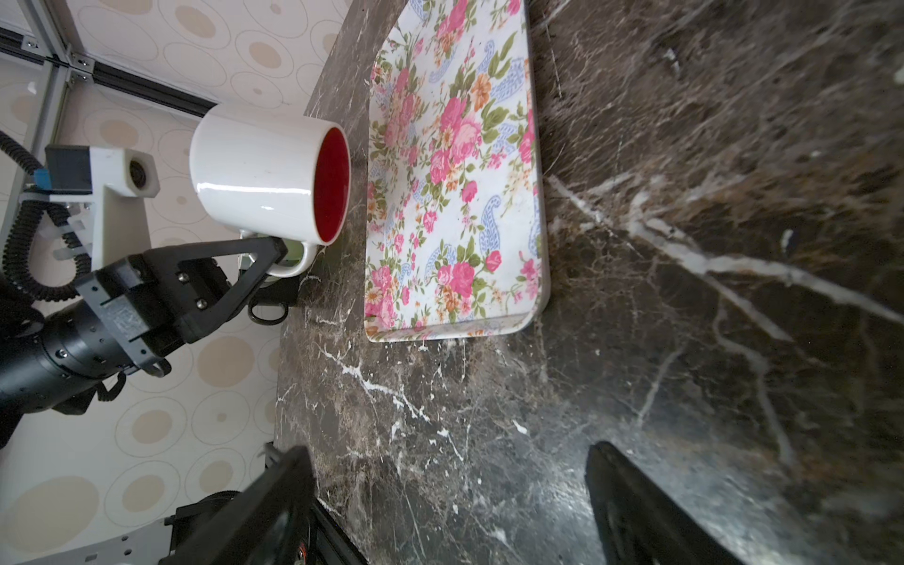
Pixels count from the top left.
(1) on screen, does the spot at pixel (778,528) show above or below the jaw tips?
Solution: below
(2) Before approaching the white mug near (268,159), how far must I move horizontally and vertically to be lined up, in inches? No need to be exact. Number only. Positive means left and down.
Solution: [5, -2]
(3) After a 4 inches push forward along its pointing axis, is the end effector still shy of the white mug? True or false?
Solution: true
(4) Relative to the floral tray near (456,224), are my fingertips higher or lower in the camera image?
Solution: lower
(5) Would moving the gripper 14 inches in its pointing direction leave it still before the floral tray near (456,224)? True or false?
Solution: false
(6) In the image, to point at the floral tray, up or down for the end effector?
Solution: up
